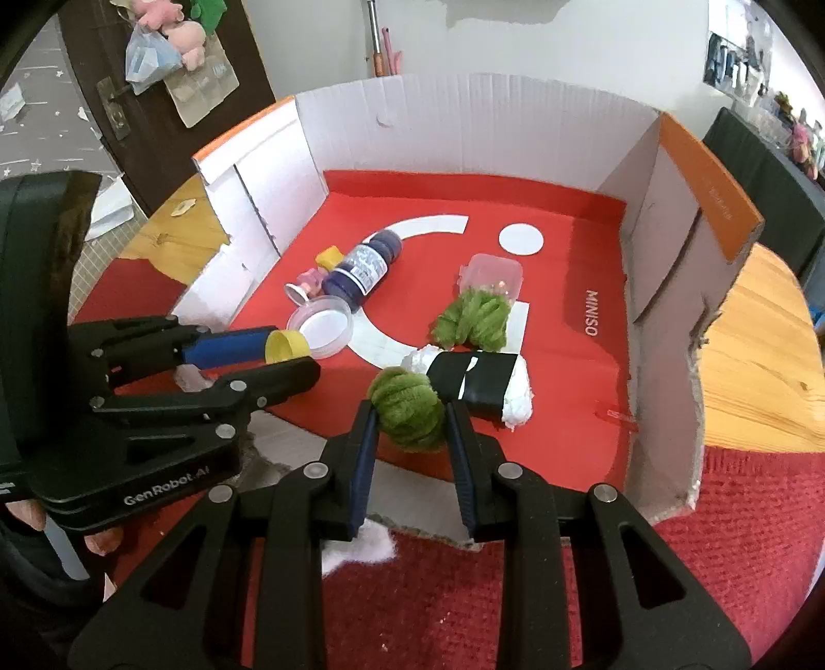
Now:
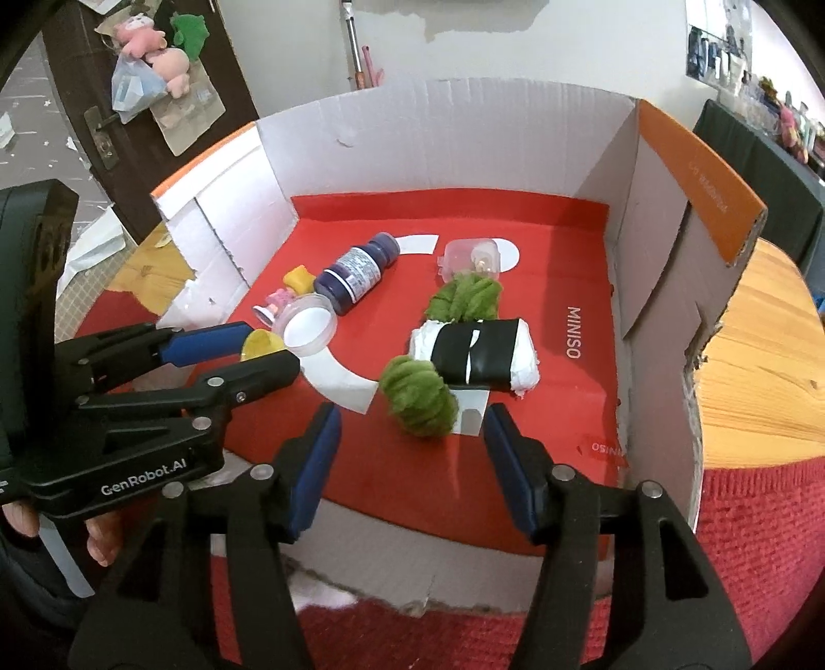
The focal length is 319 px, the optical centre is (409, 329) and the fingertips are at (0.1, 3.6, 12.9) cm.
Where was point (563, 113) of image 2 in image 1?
[593, 116]
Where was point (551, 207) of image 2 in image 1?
[574, 200]
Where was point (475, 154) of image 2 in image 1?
[508, 145]
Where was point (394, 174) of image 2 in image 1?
[429, 156]
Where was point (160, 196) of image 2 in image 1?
[201, 161]
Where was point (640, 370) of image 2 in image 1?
[648, 350]
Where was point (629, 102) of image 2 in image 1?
[653, 113]
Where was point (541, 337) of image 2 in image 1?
[562, 316]
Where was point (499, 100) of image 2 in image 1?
[536, 99]
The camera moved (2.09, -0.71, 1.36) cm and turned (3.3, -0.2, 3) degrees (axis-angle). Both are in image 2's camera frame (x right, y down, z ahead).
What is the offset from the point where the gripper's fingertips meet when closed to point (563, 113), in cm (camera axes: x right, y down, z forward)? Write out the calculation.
Match in image 1: (593, 116)
Lens distortion: too large to triangulate
Estimated depth ≈ 13.8 cm
Right of the camera ≈ 9.0 cm
Down from the camera ≈ -12.7 cm
Offset = (right, down, depth) − fingertips = (9.0, -12.7, 13.8) − (0.1, 3.6, 12.9) = (8.9, -16.3, 0.9) cm
Between the fingers? no
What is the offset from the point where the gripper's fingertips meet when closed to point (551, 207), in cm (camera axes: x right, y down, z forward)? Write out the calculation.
Match in image 1: (574, 200)
Lens distortion: too large to triangulate
Estimated depth ≈ 19.0 cm
Right of the camera ≈ 9.6 cm
Down from the camera ≈ -8.3 cm
Offset = (right, down, depth) − fingertips = (9.6, -8.3, 19.0) − (0.1, 3.6, 12.9) = (9.5, -11.9, 6.1) cm
Between the fingers? no
